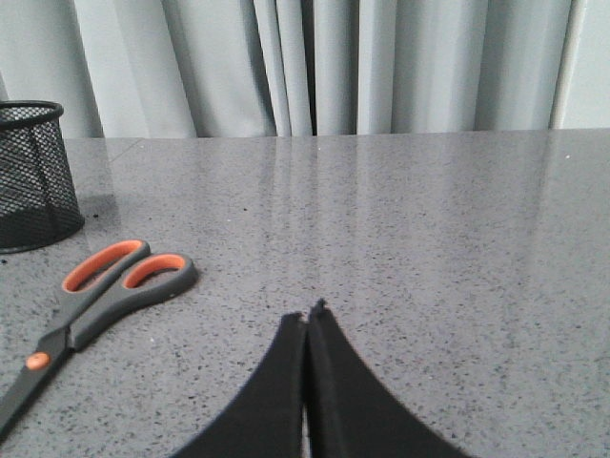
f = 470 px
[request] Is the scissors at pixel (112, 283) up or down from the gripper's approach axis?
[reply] down
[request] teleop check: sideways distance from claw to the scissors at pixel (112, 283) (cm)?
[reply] left 12
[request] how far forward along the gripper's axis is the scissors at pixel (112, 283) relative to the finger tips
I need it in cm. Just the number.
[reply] 16
